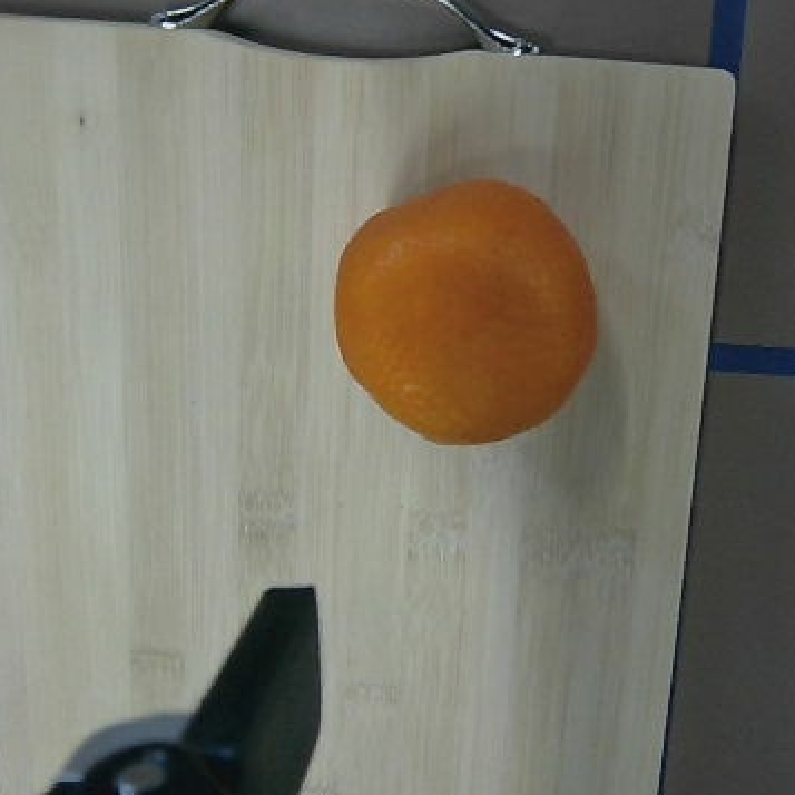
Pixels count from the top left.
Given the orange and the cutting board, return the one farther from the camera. The cutting board
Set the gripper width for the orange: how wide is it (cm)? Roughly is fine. 6 cm
